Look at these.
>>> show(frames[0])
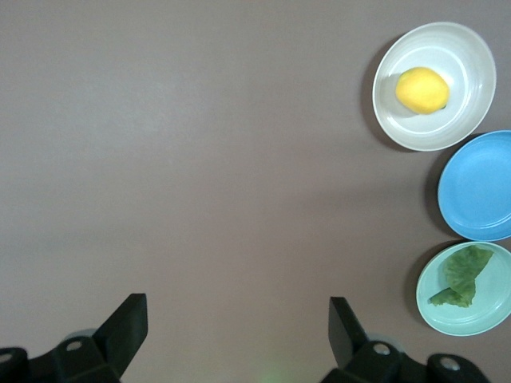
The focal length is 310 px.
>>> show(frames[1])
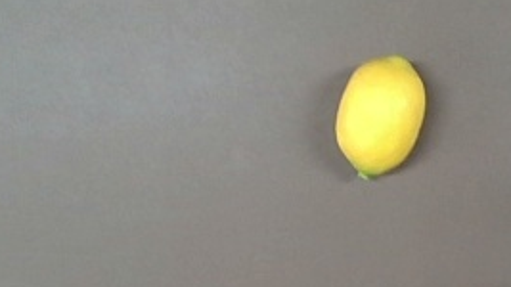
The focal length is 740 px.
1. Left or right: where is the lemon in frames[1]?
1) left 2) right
2
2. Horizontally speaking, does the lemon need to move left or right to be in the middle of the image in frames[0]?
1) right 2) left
2
